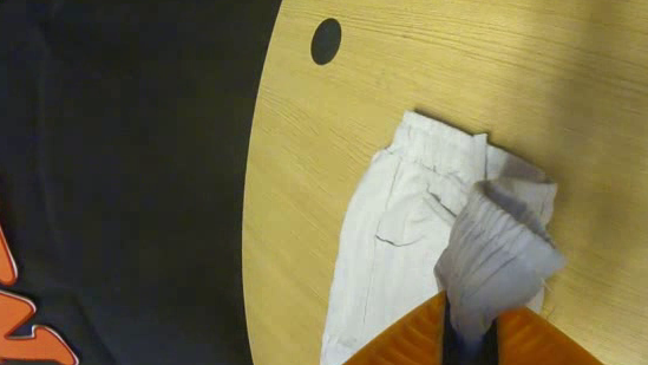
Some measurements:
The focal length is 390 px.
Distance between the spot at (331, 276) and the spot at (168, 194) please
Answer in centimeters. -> 25.0 cm or so.
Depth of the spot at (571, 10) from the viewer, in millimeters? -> That's 180 mm.
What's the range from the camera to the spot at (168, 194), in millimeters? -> 489 mm from the camera.
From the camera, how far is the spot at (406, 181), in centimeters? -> Around 30.3 cm.
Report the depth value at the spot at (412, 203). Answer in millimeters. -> Approximately 301 mm.
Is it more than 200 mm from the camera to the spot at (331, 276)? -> yes
